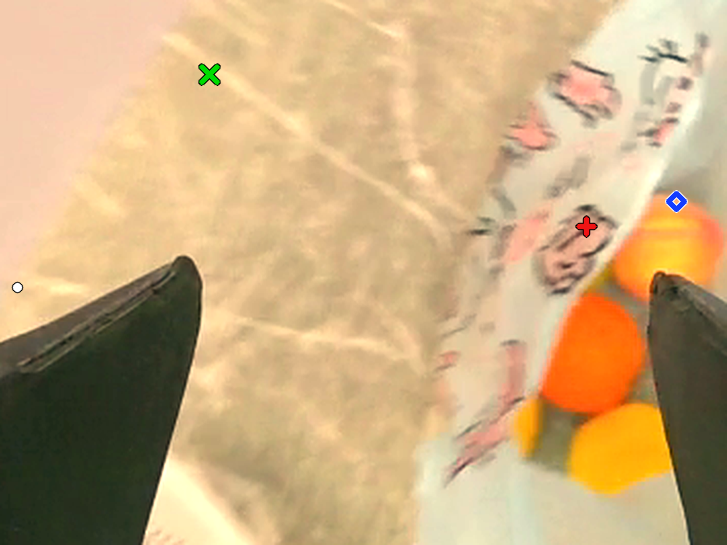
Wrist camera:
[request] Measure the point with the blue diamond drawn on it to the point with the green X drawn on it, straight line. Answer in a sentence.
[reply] The direct distance between the point with the blue diamond drawn on it and the point with the green X drawn on it works out to 410mm.
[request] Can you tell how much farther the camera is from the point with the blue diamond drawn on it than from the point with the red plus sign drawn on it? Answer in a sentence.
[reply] Relative to the point with the red plus sign drawn on it, the point with the blue diamond drawn on it is further back by 189mm.
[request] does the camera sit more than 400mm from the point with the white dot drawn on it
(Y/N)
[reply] Y
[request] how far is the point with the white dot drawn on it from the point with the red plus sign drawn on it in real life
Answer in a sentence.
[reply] The direct distance between the point with the red plus sign drawn on it and the point with the white dot drawn on it works out to 505mm.
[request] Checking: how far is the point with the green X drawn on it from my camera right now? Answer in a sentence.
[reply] From the viewpoint of this photo, the point with the green X drawn on it is 705mm away.
